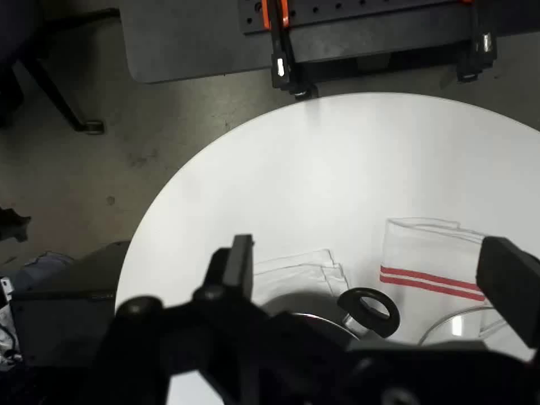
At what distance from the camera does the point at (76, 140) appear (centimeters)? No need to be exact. About 174 cm.
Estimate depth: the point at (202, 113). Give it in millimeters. Close to 1567 mm.
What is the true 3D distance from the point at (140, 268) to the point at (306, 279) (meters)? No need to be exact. Estimated: 0.30 m.
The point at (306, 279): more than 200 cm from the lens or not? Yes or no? No.
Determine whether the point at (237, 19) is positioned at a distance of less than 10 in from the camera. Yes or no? No.
